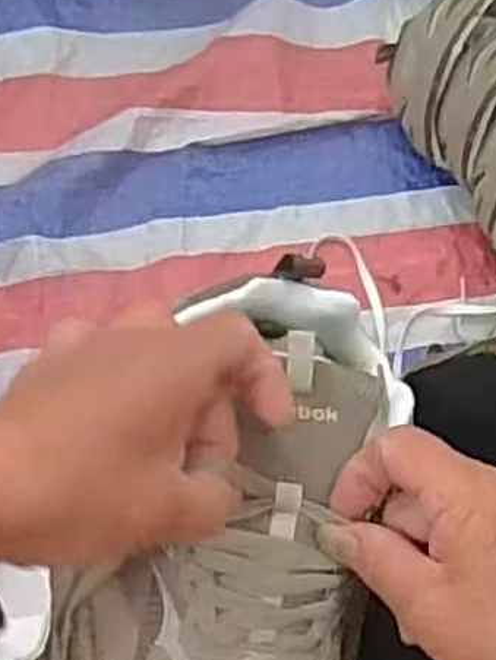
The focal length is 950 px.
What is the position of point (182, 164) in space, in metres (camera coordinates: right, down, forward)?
(-0.062, -0.156, 0.921)

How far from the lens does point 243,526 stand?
1.205 feet

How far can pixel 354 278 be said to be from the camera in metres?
0.878

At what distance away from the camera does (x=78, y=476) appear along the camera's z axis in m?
0.282

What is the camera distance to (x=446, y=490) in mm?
329

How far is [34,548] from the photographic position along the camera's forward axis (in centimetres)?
27.6

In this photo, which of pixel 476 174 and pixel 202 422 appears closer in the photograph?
pixel 202 422

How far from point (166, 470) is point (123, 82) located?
72.5cm

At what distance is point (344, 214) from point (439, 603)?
2.057 ft

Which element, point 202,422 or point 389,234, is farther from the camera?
point 389,234

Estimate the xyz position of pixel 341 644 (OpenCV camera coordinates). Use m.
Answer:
(0.039, 0.132, 0.388)

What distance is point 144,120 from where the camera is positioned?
898 mm

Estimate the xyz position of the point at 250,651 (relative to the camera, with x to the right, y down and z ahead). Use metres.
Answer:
(0.001, 0.126, 0.362)

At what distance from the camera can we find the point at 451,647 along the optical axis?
1.030ft

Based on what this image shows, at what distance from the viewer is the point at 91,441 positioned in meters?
0.286

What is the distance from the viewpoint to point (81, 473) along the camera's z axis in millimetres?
282

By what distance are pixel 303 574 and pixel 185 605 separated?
48mm

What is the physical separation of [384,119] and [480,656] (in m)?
0.698

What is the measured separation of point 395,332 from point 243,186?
0.206 meters

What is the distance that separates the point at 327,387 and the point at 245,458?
0.152 ft
